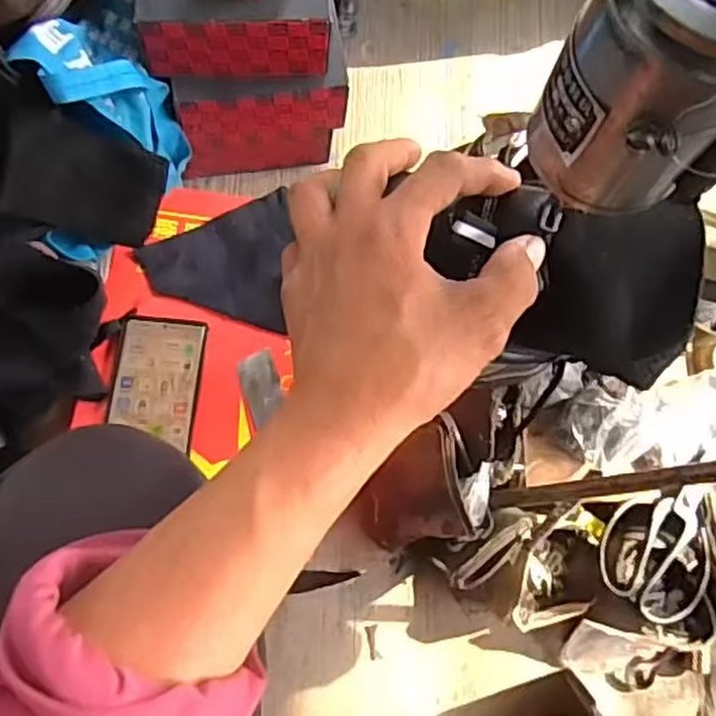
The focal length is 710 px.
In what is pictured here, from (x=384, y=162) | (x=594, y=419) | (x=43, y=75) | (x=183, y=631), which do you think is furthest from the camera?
(x=594, y=419)

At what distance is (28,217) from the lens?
0.572 m

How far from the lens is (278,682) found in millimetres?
692

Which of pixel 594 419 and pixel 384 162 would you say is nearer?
pixel 384 162

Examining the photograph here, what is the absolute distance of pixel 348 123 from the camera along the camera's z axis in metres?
0.824

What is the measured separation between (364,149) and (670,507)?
50.6 cm

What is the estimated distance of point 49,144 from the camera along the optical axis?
22.24 inches

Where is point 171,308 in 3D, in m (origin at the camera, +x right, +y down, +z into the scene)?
(-0.167, -0.045, 0.630)

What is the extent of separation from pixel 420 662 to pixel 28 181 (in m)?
0.563

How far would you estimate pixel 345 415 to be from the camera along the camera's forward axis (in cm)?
27.6

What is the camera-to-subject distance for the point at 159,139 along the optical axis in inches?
25.94

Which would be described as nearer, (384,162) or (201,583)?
(201,583)

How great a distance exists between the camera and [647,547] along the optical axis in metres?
0.679

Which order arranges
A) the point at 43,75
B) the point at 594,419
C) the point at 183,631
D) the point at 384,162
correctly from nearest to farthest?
the point at 183,631 → the point at 384,162 → the point at 43,75 → the point at 594,419

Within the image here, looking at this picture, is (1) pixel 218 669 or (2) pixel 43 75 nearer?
(1) pixel 218 669

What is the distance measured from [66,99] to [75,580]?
0.411m

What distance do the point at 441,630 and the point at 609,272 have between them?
487 mm

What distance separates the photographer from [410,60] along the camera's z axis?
2.787ft

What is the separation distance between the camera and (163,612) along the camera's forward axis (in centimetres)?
26.0

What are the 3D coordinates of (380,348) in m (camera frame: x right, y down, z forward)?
(0.008, -0.004, 0.278)

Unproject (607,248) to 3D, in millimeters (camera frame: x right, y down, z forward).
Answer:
(116, -52, 333)

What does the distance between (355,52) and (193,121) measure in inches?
10.36

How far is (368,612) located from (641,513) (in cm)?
27.4
